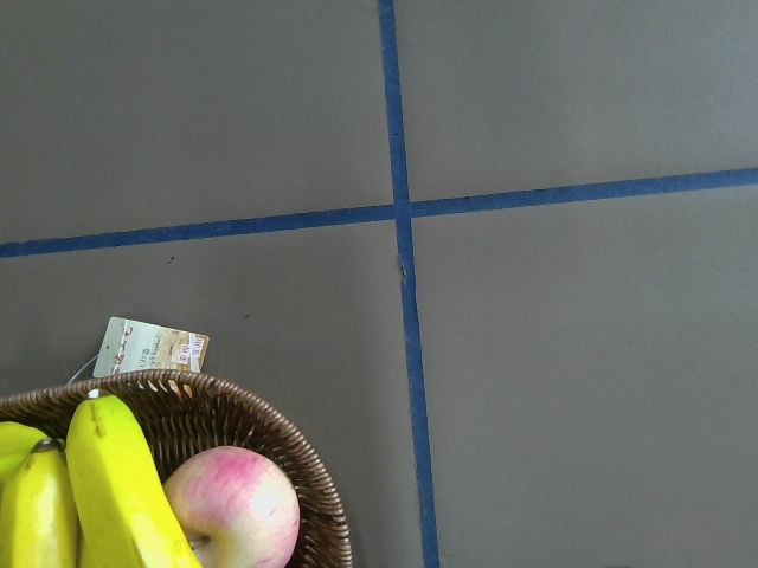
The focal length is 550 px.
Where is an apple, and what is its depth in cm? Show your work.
Location: (230, 503)
Opposite edges: (172, 507), (299, 507)
Apparent size = 299 − 172 = 127 px
True size ≈ 6.7 cm
Distance from the camera = focal length × true size / apparent size = 550 × 6.7 / 127 = 29.0 cm
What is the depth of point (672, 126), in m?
0.34
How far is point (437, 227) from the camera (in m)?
0.35
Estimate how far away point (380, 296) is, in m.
0.36
